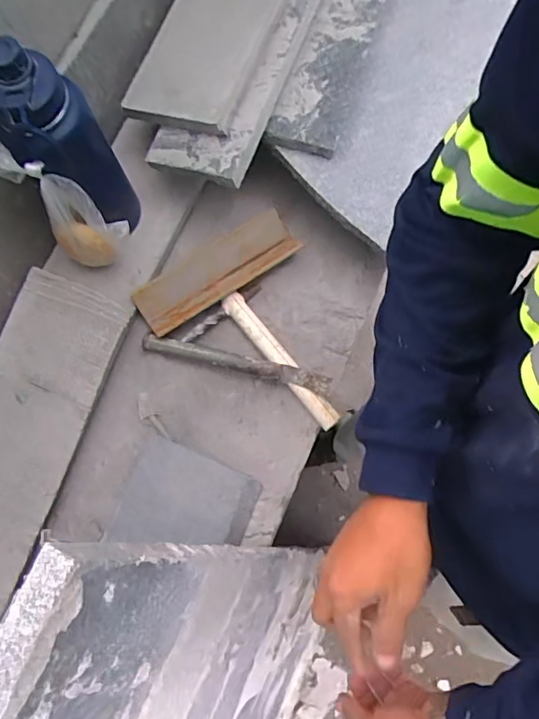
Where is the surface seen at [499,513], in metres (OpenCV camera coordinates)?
(0.159, 0.107, 0.350)

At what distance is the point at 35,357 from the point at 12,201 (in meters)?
0.177

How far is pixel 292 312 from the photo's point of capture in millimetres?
651

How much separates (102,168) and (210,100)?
0.483 ft

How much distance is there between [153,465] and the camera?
57.6cm

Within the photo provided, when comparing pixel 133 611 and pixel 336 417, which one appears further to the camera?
pixel 336 417

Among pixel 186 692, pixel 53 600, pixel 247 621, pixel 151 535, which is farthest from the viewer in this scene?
pixel 151 535

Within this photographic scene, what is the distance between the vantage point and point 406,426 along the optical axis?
1.188 feet

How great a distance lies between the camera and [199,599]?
36.1 centimetres

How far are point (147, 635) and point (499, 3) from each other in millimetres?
798

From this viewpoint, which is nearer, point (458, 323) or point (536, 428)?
point (536, 428)

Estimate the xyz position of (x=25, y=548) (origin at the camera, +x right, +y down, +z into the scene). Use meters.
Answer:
(-0.267, 0.208, 0.545)

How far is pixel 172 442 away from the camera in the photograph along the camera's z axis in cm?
58.8

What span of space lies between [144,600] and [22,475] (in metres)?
0.344

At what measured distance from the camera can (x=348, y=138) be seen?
60.6cm

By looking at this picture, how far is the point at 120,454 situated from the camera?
1.980 ft

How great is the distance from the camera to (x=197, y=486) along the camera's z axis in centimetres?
57.7

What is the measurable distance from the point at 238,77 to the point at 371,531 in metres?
0.508

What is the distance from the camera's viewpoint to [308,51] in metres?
0.606

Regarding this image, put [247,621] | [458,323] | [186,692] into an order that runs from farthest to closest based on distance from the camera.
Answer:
[247,621]
[186,692]
[458,323]

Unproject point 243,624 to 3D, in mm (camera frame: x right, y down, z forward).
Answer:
(-27, 269, 506)

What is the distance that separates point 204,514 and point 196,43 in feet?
1.765

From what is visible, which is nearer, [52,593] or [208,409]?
[52,593]
